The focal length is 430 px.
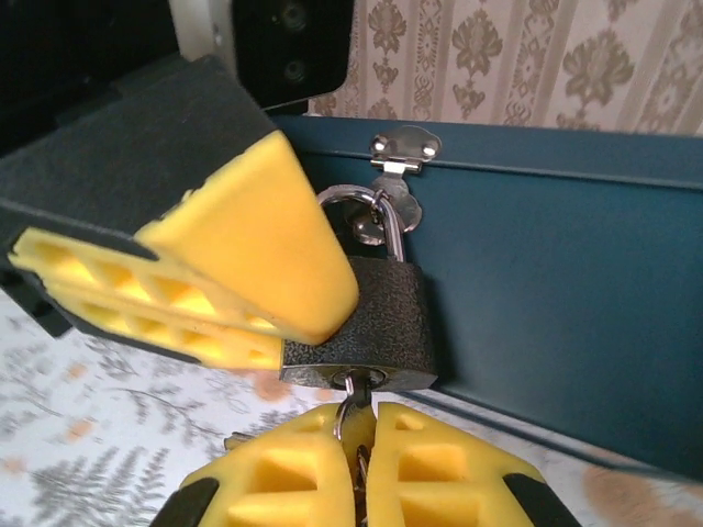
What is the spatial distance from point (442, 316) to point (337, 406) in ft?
0.11

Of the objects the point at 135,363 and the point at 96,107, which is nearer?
the point at 96,107

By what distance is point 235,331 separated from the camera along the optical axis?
89mm

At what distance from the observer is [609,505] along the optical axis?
27.3 centimetres

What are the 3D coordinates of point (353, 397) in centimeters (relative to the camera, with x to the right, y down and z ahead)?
(0.0, 2.7, 8.7)

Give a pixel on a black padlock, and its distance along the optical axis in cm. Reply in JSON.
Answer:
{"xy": [379, 313], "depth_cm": 9.1}

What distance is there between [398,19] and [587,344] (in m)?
0.59

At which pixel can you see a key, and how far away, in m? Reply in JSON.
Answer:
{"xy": [354, 393], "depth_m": 0.087}

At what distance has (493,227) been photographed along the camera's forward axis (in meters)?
0.11

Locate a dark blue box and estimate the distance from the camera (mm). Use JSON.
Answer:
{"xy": [549, 253], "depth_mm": 100}

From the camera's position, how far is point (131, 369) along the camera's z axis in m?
0.36

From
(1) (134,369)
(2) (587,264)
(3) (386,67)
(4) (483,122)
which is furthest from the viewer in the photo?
(3) (386,67)

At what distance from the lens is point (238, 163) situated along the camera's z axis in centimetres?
7.8

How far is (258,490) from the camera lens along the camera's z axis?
62 mm

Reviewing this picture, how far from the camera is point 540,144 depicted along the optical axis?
0.345 feet

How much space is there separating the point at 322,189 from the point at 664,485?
0.31 meters

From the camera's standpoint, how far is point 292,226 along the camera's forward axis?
80mm

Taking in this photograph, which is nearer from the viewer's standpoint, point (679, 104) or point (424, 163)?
point (424, 163)

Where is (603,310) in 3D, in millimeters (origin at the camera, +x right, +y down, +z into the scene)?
(54, 10, 93)

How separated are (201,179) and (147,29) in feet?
0.17
